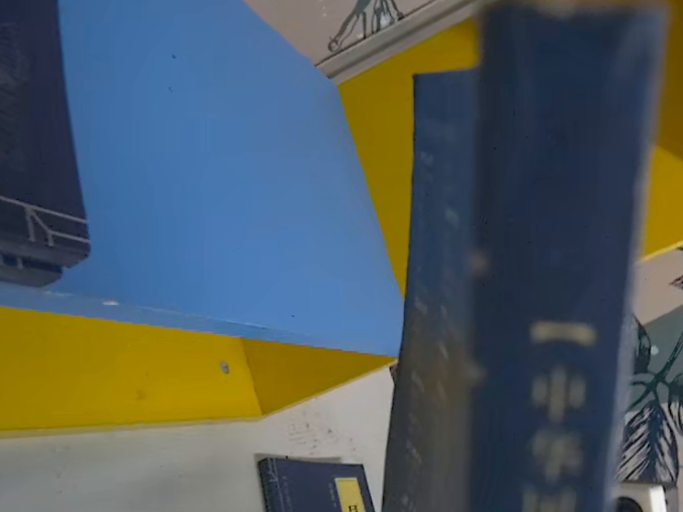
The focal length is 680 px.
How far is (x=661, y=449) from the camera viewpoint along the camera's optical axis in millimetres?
712

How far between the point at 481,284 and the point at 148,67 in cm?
30.4

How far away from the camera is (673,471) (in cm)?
70.4

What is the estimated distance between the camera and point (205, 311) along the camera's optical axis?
0.288 metres

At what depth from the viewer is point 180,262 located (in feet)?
0.944

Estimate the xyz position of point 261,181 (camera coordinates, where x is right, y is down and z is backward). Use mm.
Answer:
(-36, -34, -377)

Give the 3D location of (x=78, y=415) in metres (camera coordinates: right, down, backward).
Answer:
(-0.132, 0.081, -0.393)

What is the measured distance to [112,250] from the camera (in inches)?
10.14

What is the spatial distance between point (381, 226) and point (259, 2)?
39.3 centimetres

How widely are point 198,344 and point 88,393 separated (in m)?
0.106

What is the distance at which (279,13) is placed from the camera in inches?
33.08

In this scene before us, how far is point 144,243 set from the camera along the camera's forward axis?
0.274m

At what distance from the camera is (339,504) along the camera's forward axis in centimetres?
56.7

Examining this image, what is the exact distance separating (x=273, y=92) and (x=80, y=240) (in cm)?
24.1

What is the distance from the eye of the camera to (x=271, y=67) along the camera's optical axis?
446 millimetres

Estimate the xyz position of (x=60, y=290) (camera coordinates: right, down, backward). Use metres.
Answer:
(-0.079, 0.011, -0.227)
